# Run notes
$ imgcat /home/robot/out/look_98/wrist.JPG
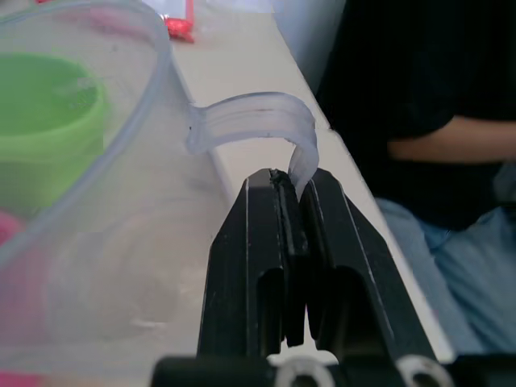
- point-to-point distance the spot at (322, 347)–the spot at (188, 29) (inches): 16.6
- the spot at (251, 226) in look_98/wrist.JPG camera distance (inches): 2.5
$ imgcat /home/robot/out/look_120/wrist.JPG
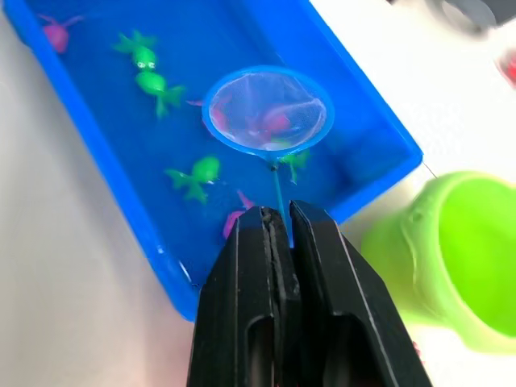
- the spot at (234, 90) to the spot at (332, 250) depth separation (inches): 5.0
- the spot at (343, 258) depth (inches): 2.6
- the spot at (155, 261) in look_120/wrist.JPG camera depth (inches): 6.0
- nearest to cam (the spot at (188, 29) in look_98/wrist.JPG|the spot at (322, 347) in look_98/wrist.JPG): spot at (322, 347) in look_98/wrist.JPG
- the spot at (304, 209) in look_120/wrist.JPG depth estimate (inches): 3.2
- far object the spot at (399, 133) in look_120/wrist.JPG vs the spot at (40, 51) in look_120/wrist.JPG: spot at (399, 133) in look_120/wrist.JPG
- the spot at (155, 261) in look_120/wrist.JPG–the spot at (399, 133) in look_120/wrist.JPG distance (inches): 7.2
